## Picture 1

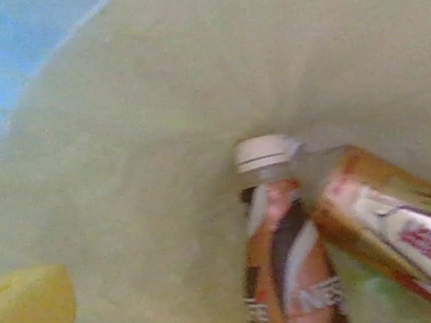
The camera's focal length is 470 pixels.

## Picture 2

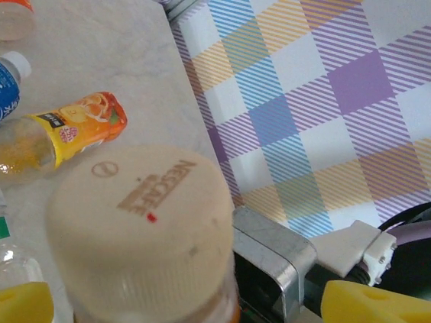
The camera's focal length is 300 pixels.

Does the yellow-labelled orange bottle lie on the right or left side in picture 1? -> Right
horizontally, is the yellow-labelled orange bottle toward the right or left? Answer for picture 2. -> Left
